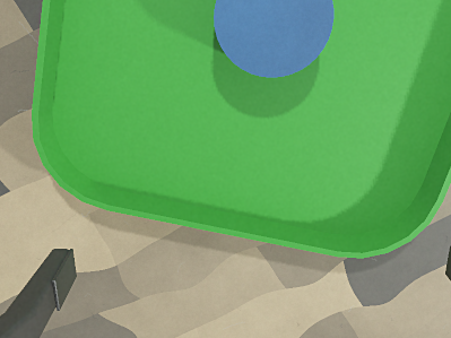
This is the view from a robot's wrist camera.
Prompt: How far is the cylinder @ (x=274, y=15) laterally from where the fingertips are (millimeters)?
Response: Best guess: 14 millimeters to the right.

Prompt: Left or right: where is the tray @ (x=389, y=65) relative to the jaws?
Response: That's right.

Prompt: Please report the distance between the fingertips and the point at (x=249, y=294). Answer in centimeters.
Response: The point at (x=249, y=294) is 19.6 centimeters away.

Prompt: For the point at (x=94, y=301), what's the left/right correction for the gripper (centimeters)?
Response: 10.1 centimeters to the left.

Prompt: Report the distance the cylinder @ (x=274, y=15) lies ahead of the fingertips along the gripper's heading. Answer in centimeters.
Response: About 11.8 centimeters along the axis.

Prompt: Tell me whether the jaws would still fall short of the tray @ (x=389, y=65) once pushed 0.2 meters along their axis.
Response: no

